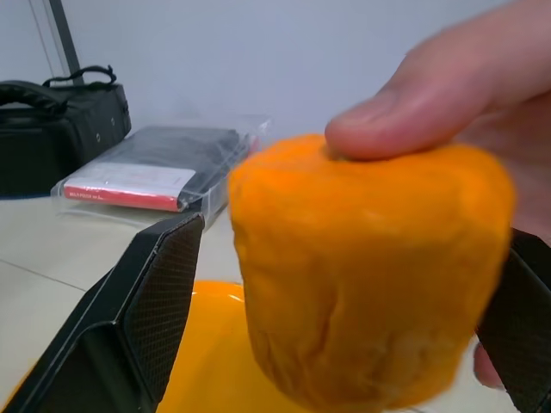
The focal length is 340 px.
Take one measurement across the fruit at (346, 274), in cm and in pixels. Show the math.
True span ≈ 5.4 cm
Endpoints: (242, 274), (500, 274)
Span in pixels = 500 - 242 = 258 px
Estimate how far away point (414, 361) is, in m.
0.072
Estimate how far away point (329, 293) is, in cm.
6.6
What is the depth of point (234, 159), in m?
0.523
